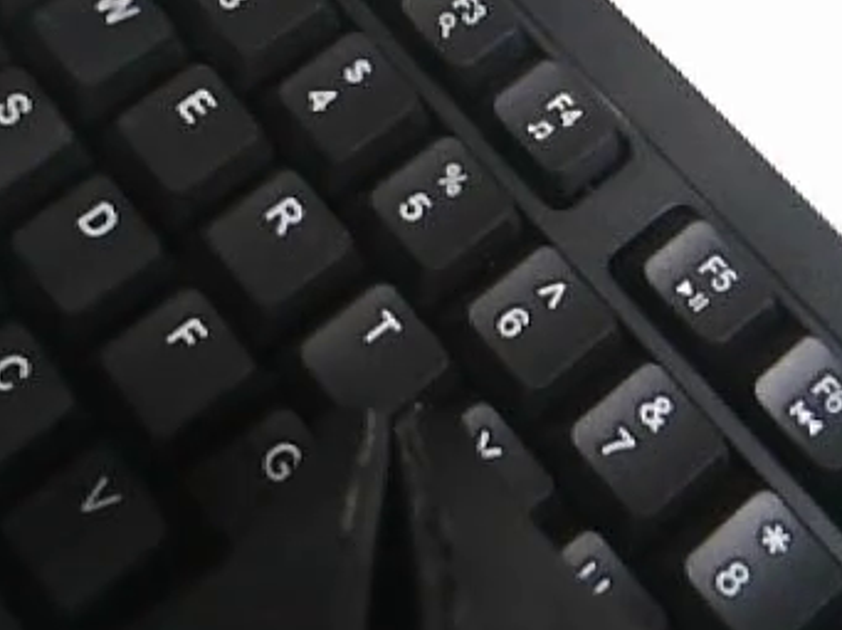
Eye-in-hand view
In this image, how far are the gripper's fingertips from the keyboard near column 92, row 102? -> I estimate 3 inches.
